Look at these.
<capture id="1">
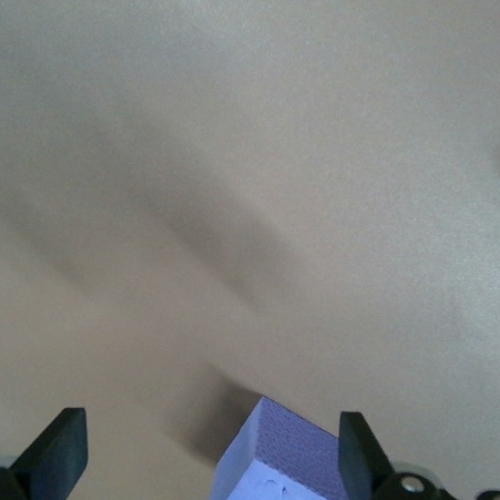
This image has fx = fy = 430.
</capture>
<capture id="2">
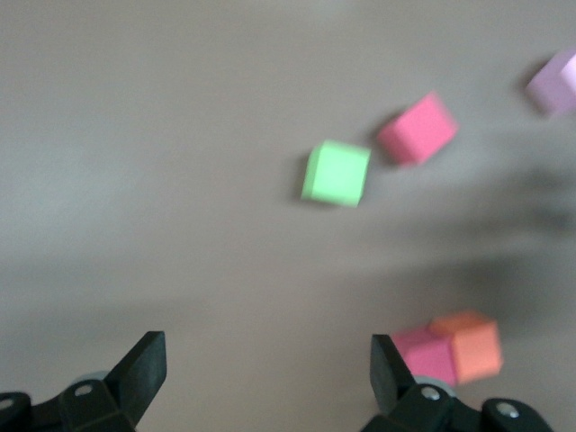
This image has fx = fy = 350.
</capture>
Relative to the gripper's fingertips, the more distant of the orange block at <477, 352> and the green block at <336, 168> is the orange block.
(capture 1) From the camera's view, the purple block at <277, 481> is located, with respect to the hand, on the right.
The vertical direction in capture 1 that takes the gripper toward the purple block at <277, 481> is down.
